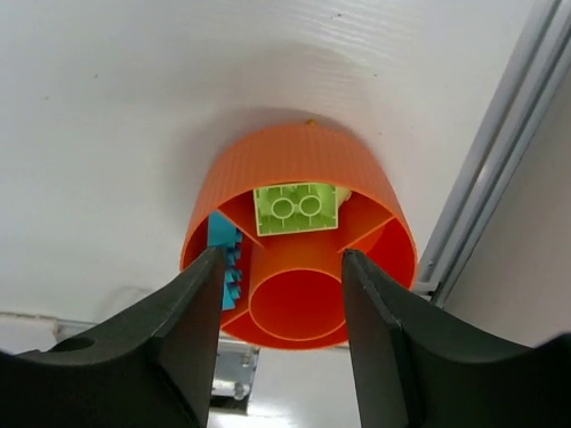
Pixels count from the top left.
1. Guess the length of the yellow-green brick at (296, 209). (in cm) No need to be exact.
Maybe 5 cm.
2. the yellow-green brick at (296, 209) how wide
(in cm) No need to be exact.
It measures about 3 cm.
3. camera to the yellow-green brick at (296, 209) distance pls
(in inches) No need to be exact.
Looks like 10 in.
